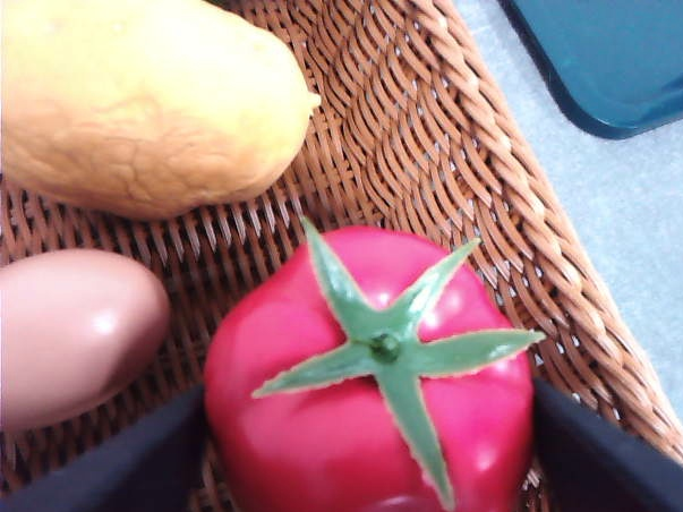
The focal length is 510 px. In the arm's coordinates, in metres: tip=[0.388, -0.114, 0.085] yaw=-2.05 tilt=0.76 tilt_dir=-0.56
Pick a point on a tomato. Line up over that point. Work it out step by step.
Tomato: at (374, 453)
Going straight down, the gripper lands at: (375, 396)
Offset right in the image ≈ -0.002 m
Offset up in the image ≈ -0.015 m
Image right, in the arm's axes = (cos(yaw), sin(yaw)) = (cos(-2.05), sin(-2.05)) = (-0.461, -0.887)
Image up, in the arm's axes = (-sin(yaw), cos(yaw)) = (0.887, -0.461)
Move = offset right * image right + offset up * image up = -0.002 * (-0.461, -0.887) + (-0.015) * (0.887, -0.461) = (-0.012, 0.009) m
New position = tip + move = (0.388, -0.114) + (-0.012, 0.009) = (0.376, -0.105) m
Length of the move = sqrt((-0.012)^2 + 0.009^2) = 0.015 m
Lined up to begin with (within 0.02 m)? 0.015 < 0.02, so yes
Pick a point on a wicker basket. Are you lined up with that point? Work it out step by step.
Wicker basket: at (521, 203)
Going straight down, the gripper lands at: (375, 396)
Offset right in the image ≈ 0.040 m
Offset up in the image ≈ 0.051 m
Image right, in the arm's axes = (cos(yaw), sin(yaw)) = (cos(-2.05), sin(-2.05)) = (-0.461, -0.887)
Image up, in the arm's axes = (-sin(yaw), cos(yaw)) = (0.887, -0.461)
Move = offset right * image right + offset up * image up = 0.040 * (-0.461, -0.887) + 0.051 * (0.887, -0.461) = (0.027, -0.059) m
New position = tip + move = (0.388, -0.114) + (0.027, -0.059) = (0.415, -0.173) m
Length of the move = sqrt(0.027^2 + (-0.059)^2) = 0.065 m
Lined up (within 0.02 m)? 0.065 >= 0.02, so no
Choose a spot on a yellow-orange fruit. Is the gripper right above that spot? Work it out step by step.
Yellow-orange fruit: at (136, 102)
Going straight down, the gripper lands at: (375, 396)
Offset right in the image ≈ -0.061 m
Offset up in the image ≈ 0.071 m
Image right, in the arm's axes = (cos(yaw), sin(yaw)) = (cos(-2.05), sin(-2.05)) = (-0.461, -0.887)
Image up, in the arm's axes = (-sin(yaw), cos(yaw)) = (0.887, -0.461)
Move = offset right * image right + offset up * image up = -0.061 * (-0.461, -0.887) + 0.071 * (0.887, -0.461) = (0.091, 0.021) m
New position = tip + move = (0.388, -0.114) + (0.091, 0.021) = (0.479, -0.093) m
Length of the move = sqrt(0.091^2 + 0.021^2) = 0.093 m
Lined up (within 0.02 m)? 0.093 >= 0.02, so no
